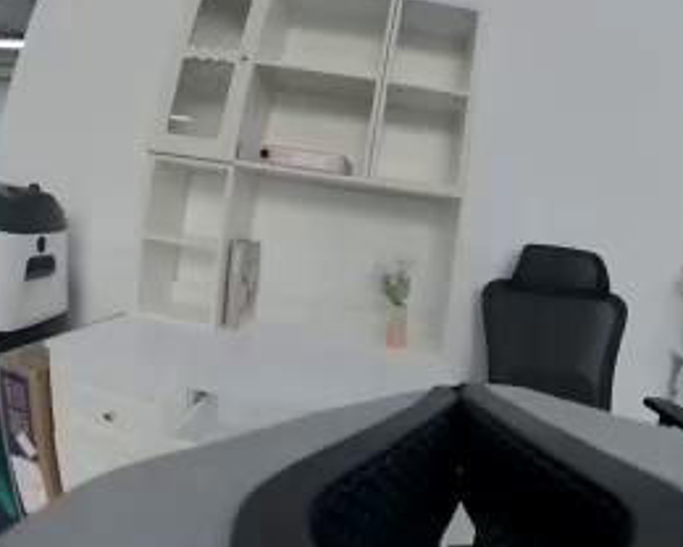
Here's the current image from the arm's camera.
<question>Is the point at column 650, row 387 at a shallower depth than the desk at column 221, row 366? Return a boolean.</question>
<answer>False</answer>
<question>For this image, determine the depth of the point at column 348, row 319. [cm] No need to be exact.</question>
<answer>Approximately 147cm</answer>
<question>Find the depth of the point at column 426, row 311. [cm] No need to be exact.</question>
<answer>Approximately 145cm</answer>
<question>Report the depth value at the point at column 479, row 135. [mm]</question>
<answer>Approximately 1337mm</answer>
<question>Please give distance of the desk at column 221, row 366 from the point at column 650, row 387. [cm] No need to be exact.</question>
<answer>Approximately 165cm</answer>
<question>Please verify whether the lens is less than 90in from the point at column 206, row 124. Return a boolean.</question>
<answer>True</answer>
